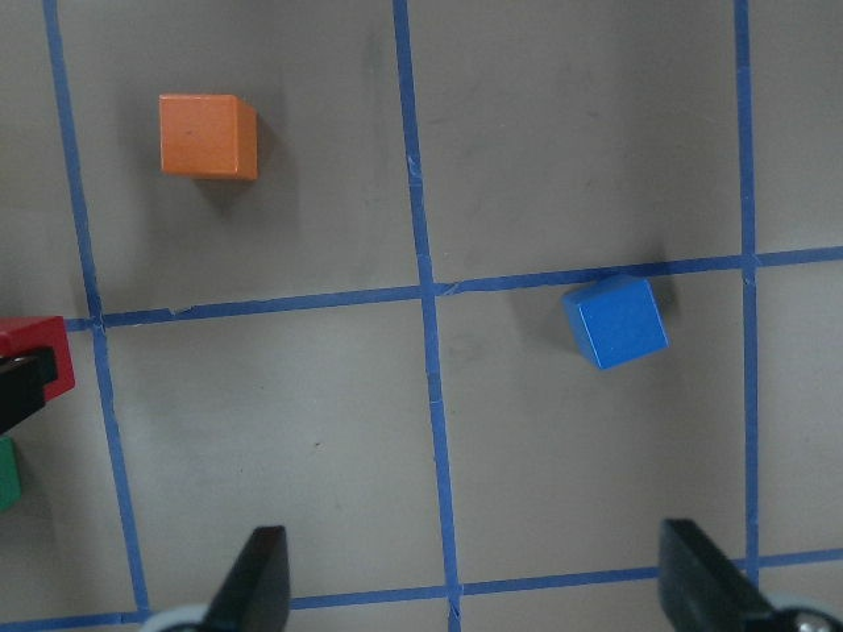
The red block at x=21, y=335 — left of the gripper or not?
yes
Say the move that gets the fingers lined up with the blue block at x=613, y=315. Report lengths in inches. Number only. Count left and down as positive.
-4.4, -1.4
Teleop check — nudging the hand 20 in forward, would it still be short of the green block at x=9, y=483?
no
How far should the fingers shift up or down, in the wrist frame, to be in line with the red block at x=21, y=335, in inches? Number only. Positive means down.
-1.1
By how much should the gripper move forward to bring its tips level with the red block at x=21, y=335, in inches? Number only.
8.1
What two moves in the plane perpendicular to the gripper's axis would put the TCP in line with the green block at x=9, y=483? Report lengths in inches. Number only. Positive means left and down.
12.8, 3.7
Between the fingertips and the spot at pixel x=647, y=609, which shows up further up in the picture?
the fingertips
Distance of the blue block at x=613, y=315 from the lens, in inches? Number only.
15.8
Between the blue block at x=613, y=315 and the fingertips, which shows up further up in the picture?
the blue block at x=613, y=315
